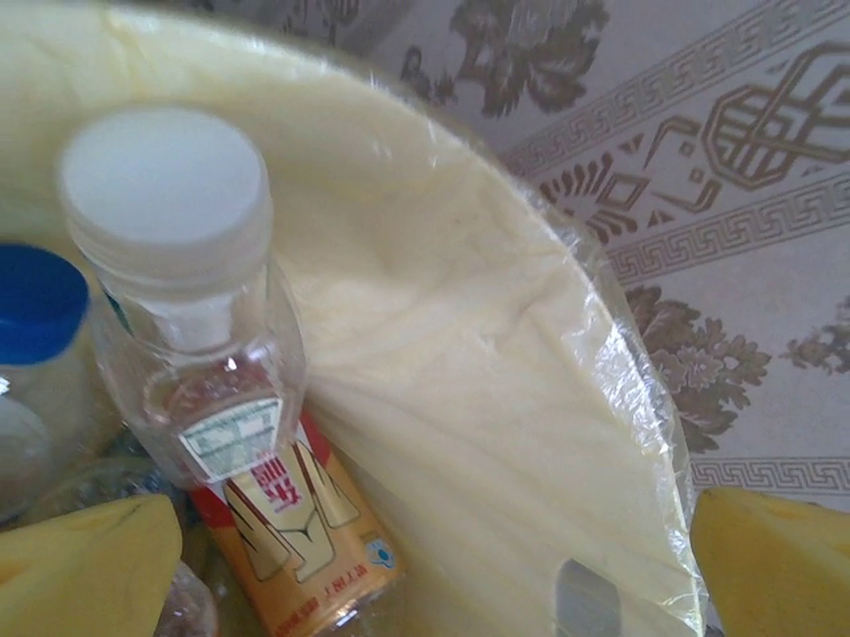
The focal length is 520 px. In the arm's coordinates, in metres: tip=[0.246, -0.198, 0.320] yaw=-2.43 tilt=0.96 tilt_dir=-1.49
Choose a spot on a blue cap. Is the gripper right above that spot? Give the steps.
Blue cap: pixel (33, 299)
Where the gripper would land: (182, 495)
Offset right in the image ≈ -0.062 m
Offset up in the image ≈ 0.054 m
Image right, in the arm's axes = (cos(yaw), sin(yaw)) = (cos(-2.43), sin(-2.43)) = (-0.757, -0.653)
Image up, in the arm's axes = (-sin(yaw), cos(yaw)) = (0.653, -0.757)
Move = offset right × image right + offset up × image up = -0.062 × (-0.757, -0.653) + 0.054 × (0.653, -0.757) = (0.082, 0.000) m
Goal = tip + move = (0.246, -0.198) + (0.082, 0.000) = (0.328, -0.198) m
Length of the move = √(0.082² + 0.000²) = 0.082 m
Lined up (within 0.02 m)? 0.082 ≥ 0.02, so no
